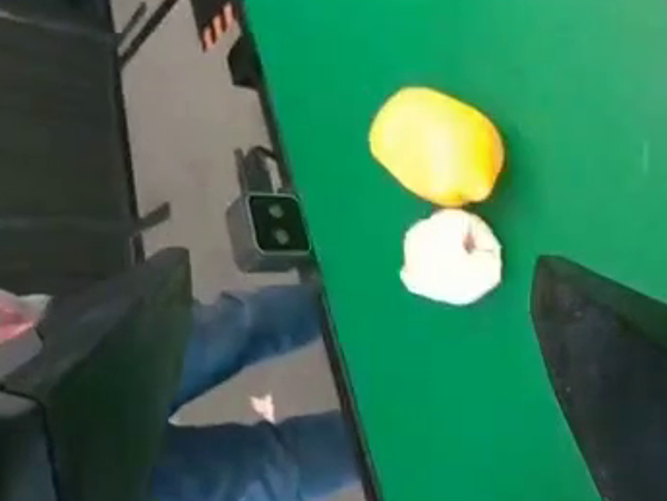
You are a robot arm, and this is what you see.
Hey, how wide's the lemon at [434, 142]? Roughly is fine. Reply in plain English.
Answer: Edge to edge, the lemon at [434, 142] spans 7 centimetres.
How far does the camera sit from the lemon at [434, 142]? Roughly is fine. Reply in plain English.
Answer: Looking through the camera, the lemon at [434, 142] is about 29 centimetres away.
